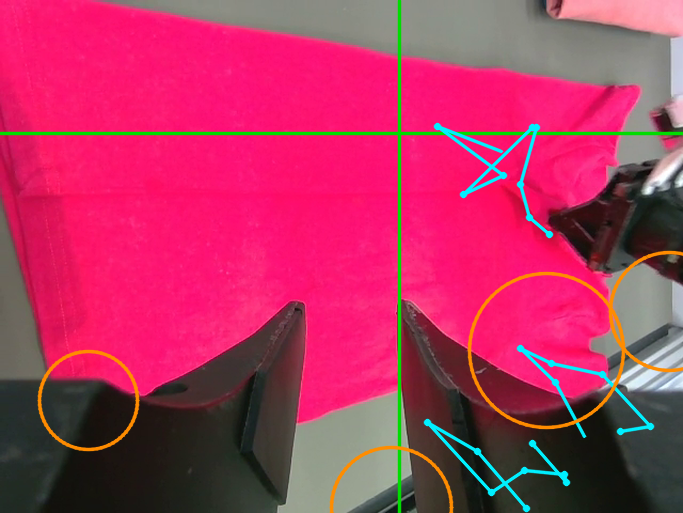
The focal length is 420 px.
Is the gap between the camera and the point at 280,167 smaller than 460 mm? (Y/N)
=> Y.
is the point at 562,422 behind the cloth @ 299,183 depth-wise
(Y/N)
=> N.
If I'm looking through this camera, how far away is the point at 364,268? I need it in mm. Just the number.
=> 393
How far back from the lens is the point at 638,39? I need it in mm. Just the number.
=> 561
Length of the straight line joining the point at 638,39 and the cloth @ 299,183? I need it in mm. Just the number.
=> 538
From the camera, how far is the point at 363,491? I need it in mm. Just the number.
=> 427
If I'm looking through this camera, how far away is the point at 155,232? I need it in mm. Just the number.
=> 305
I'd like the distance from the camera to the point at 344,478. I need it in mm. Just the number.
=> 413
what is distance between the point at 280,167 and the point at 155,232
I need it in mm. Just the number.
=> 109
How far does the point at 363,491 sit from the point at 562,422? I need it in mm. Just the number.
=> 449
